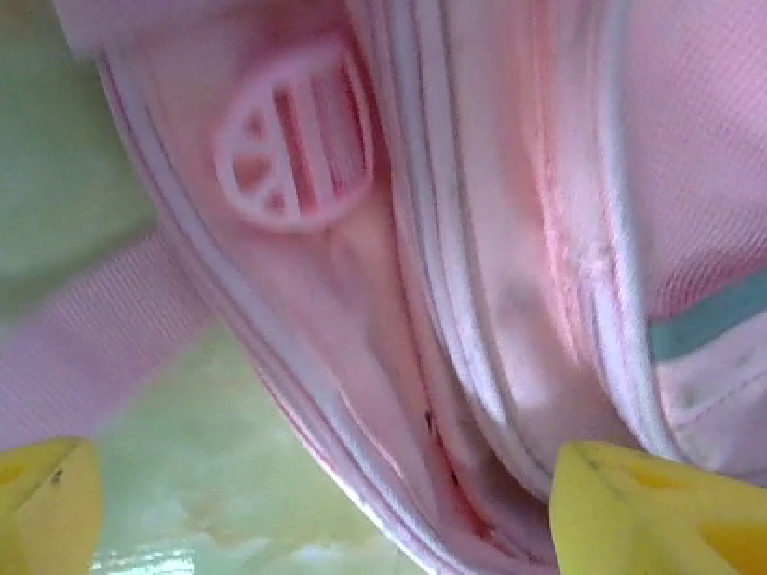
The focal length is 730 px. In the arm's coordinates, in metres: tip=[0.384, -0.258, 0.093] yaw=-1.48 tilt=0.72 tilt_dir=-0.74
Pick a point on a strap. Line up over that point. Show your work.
Strap: pixel (38, 371)
Where the gripper would land: (137, 324)
Error right in the image ≈ -0.021 m
Error up in the image ≈ -0.008 m
Image right, in the arm's axes = (cos(yaw), sin(yaw)) = (cos(-1.48), sin(-1.48)) = (0.091, -0.996)
Image up, in the arm's axes = (-sin(yaw), cos(yaw)) = (0.996, 0.091)
Move = error right × image right + error up × image up = -0.021 × (0.091, -0.996) + (-0.008) × (0.996, 0.091) = (-0.010, 0.020) m
Target = tip + move = (0.384, -0.258) + (-0.010, 0.020) = (0.374, -0.238) m
Length of the move = √((-0.010)² + 0.020²) = 0.022 m
Lined up already (within 0.02 m)? 0.022 ≥ 0.02, so no
